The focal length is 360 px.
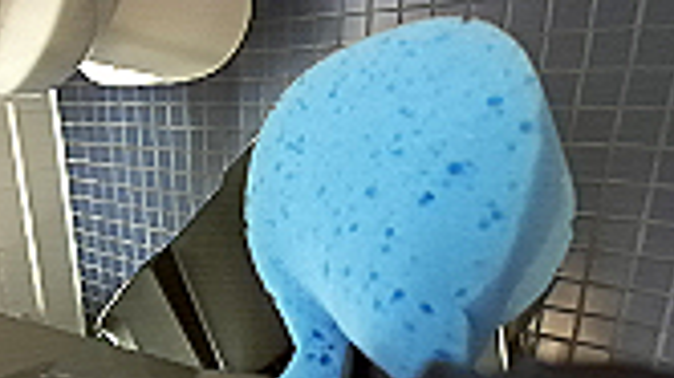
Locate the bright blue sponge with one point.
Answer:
[412,205]

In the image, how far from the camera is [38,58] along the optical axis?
0.387 metres

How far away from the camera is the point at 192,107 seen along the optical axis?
792 mm

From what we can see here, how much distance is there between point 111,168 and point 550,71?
1.008 meters

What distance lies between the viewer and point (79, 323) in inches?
43.27

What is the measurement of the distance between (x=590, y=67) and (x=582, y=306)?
362mm

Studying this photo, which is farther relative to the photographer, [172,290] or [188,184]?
[188,184]

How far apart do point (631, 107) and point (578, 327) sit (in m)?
0.341

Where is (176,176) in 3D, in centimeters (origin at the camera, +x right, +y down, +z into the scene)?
(-38.8, -2.9, 84.7)

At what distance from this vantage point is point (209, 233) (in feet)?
1.715

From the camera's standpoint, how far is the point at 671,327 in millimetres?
524

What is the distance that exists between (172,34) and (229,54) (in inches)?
5.21

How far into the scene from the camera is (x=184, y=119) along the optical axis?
2.643ft

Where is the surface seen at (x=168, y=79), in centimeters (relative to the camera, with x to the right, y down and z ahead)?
(-36.7, -23.9, 76.3)

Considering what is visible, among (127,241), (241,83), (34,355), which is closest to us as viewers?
(34,355)

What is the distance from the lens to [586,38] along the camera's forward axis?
49.7cm

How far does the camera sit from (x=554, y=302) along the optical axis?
0.576 metres

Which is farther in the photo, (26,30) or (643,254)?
(643,254)
